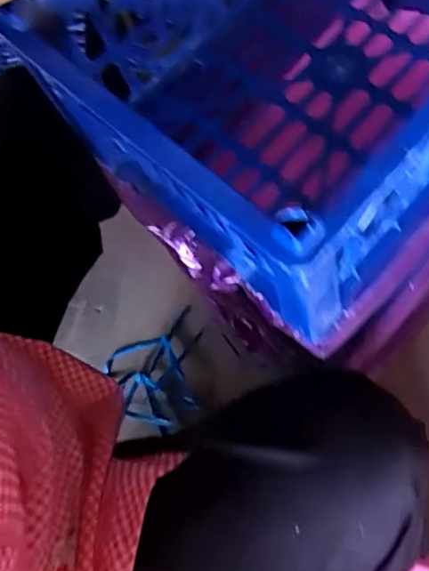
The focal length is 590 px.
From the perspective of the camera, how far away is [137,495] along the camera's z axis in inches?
17.32

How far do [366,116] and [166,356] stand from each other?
0.55 meters

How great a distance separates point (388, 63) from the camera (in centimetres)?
41.0

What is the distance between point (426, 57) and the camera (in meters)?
0.40

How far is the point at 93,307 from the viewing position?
0.92 m

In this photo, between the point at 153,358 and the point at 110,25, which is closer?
the point at 110,25

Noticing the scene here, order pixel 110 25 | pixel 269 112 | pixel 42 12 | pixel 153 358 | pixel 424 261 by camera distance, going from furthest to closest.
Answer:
1. pixel 153 358
2. pixel 424 261
3. pixel 269 112
4. pixel 110 25
5. pixel 42 12

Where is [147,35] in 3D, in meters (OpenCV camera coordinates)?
(-0.048, -0.179, 0.408)

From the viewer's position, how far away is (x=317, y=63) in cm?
42.7

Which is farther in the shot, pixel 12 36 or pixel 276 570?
pixel 276 570

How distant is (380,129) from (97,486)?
323mm

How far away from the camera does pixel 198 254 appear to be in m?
0.43

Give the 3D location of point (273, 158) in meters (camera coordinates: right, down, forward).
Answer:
(0.042, -0.091, 0.410)

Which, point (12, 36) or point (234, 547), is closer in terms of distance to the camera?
point (12, 36)

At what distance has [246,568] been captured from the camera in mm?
401

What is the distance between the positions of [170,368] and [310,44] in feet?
1.77

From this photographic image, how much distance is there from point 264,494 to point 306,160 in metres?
0.22

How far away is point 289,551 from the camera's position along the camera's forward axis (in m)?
0.40

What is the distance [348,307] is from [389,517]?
0.435 feet

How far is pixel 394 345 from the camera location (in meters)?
0.68

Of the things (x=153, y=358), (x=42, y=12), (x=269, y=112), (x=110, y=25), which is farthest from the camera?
(x=153, y=358)

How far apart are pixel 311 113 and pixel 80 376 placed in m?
0.31

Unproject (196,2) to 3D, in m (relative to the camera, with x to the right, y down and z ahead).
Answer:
(-0.015, -0.212, 0.419)
